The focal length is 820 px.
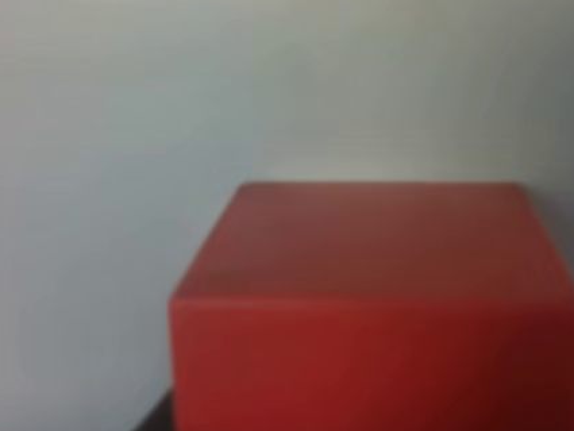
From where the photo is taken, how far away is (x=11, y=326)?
0.138 m

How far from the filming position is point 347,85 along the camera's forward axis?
12.0 cm

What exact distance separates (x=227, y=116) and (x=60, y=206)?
30 mm

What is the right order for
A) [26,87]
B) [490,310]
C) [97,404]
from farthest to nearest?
[26,87] > [97,404] > [490,310]

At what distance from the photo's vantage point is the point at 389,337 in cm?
8.4

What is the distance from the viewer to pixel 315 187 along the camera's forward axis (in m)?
0.124

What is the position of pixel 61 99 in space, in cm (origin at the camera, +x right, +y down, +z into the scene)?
(-3.3, -1.7, 12.5)

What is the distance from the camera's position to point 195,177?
12.7 cm

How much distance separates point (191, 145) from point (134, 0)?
0.073ft

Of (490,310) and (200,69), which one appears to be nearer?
(490,310)

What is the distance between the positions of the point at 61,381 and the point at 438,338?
0.079m

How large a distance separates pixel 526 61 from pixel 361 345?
0.177 ft

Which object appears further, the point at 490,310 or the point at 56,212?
the point at 56,212

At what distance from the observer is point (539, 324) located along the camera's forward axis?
83 millimetres

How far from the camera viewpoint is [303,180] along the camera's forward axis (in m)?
0.125

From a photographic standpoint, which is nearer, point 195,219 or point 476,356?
point 476,356

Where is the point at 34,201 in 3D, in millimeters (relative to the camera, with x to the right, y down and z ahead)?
(-39, -2, 131)

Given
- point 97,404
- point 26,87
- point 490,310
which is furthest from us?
point 26,87

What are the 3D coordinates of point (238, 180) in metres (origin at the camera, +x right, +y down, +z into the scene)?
(-0.007, -0.005, 0.126)

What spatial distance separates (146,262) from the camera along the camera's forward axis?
13.2 centimetres

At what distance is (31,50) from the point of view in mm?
123

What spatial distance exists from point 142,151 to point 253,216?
0.080ft
